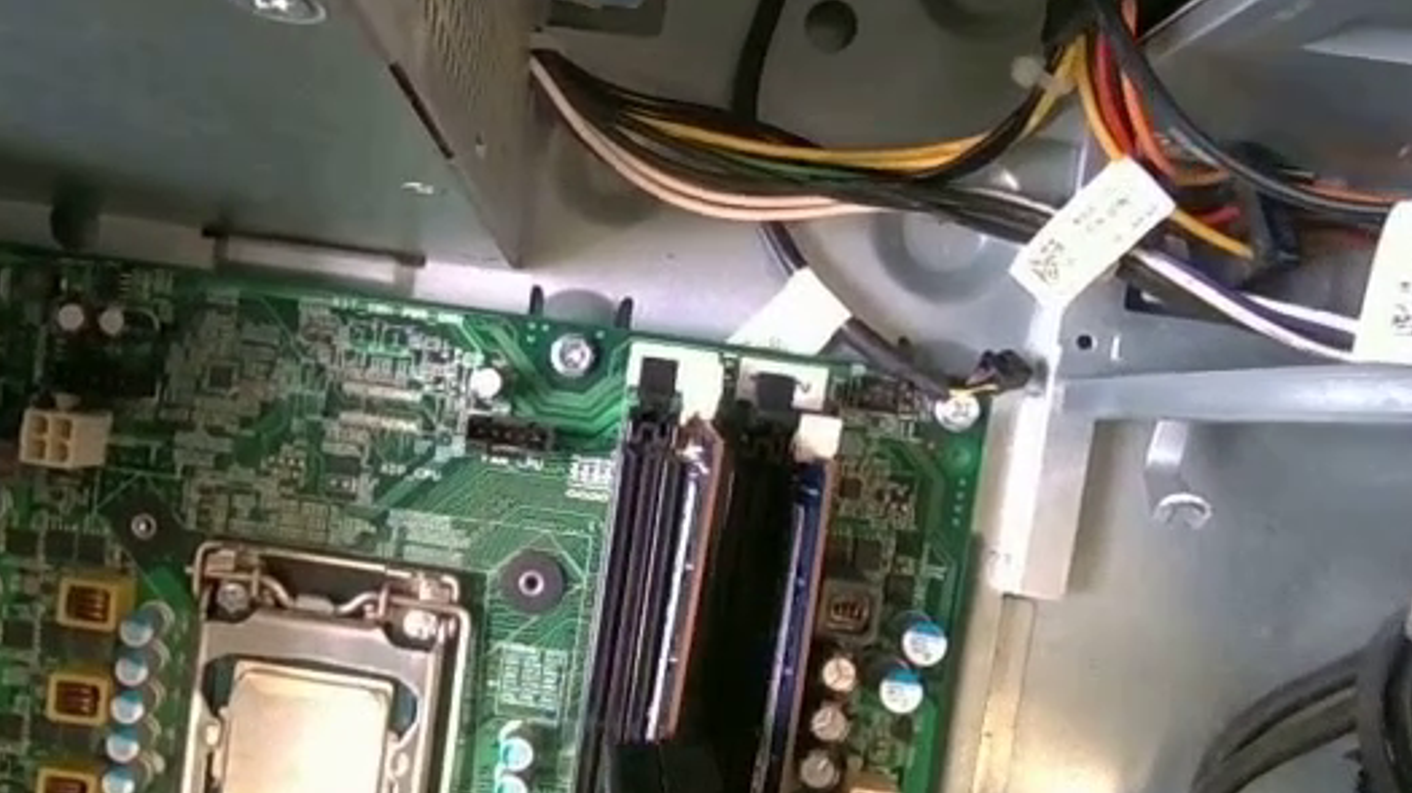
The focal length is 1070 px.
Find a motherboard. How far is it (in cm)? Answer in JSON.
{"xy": [157, 598], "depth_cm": 20.2}
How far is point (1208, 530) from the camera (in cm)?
21.5
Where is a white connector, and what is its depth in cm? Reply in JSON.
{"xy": [63, 442], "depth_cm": 19.4}
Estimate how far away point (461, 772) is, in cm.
20.4
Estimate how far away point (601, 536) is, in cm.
20.0
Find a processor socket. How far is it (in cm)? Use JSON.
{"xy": [332, 659], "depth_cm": 19.8}
